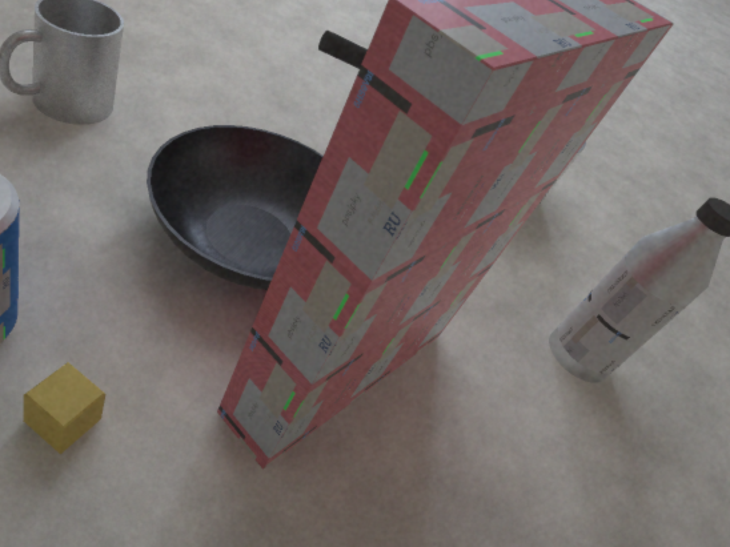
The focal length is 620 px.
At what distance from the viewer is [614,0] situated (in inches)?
13.75

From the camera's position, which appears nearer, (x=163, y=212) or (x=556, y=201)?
(x=163, y=212)

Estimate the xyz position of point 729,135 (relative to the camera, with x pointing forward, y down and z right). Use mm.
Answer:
(1254, -270, 702)

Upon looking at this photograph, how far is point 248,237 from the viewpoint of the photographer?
0.544m

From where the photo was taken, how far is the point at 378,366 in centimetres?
44.8

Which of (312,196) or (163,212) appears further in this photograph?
(163,212)

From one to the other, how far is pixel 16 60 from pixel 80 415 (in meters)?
0.434

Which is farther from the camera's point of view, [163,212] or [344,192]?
[163,212]

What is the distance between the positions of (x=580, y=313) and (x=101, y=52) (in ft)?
1.604

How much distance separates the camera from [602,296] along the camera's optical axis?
552 millimetres

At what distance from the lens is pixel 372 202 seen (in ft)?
0.876

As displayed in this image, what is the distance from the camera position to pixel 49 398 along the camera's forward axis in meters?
0.348

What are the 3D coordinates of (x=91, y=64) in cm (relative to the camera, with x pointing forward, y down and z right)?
(52.6, -18.8, -24.6)

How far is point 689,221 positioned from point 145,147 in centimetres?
47.9

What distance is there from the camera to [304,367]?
1.113 feet

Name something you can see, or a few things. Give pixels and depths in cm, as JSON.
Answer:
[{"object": "bowl", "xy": [231, 197], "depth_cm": 57.0}, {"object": "box", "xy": [428, 186], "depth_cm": 24.9}, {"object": "bottle", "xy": [644, 293], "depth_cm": 52.1}]

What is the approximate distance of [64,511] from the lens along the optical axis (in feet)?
1.122

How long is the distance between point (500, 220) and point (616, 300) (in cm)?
19.9
